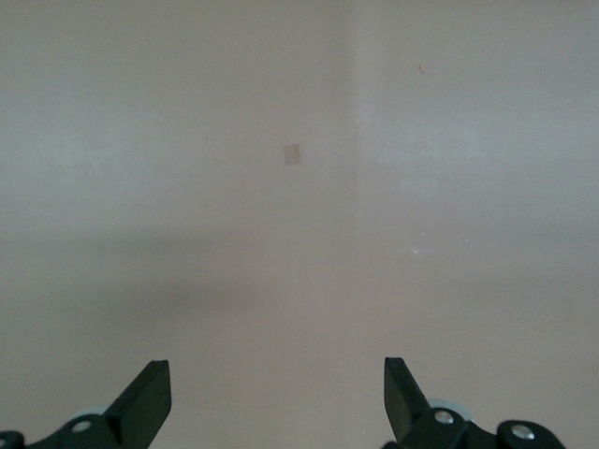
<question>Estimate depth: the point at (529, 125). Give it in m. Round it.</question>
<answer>around 0.55 m</answer>
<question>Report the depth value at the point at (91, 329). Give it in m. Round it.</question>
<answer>around 0.58 m</answer>
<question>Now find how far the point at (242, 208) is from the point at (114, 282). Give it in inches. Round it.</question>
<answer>around 9 in</answer>
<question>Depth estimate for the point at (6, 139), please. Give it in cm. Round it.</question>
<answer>around 54 cm</answer>
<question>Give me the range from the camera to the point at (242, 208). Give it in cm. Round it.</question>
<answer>around 56 cm</answer>
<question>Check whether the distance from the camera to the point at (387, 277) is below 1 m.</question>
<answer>yes</answer>
